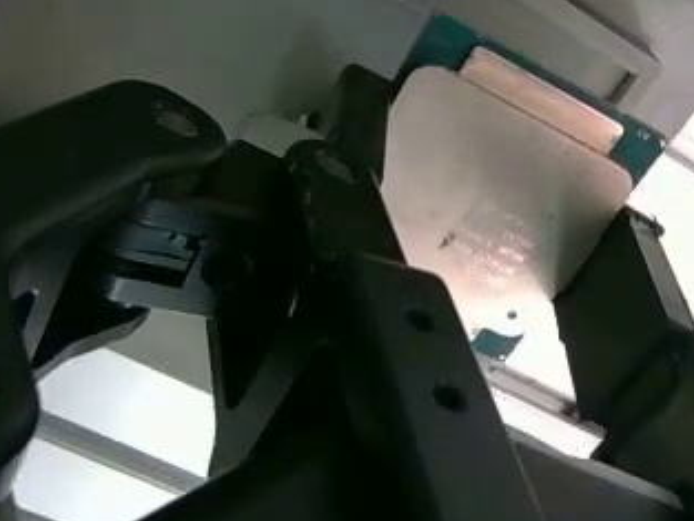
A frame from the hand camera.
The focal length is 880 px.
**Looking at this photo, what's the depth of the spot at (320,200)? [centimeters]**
Maybe 10.3 centimeters.

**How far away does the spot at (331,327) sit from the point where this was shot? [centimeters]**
Somewhere near 8.8 centimeters.

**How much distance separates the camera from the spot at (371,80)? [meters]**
Approximately 0.139 meters.

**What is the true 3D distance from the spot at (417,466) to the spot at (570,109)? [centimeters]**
Just about 8.2 centimeters.

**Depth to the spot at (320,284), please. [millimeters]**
92 millimeters, roughly.

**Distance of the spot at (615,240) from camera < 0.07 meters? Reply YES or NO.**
NO

